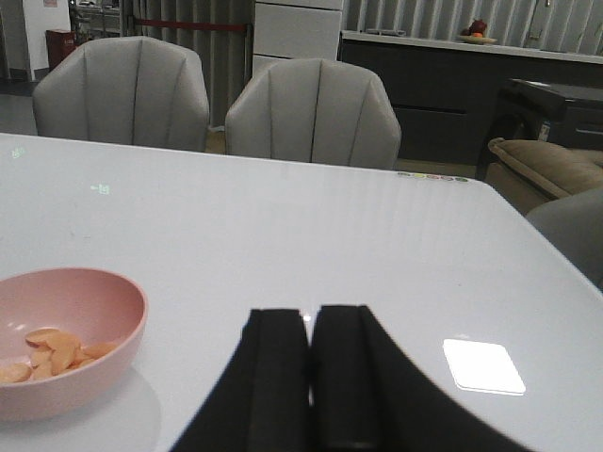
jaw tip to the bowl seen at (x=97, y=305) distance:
0.314 m.
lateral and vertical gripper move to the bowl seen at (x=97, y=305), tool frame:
0.168 m to the left, then 0.131 m down.
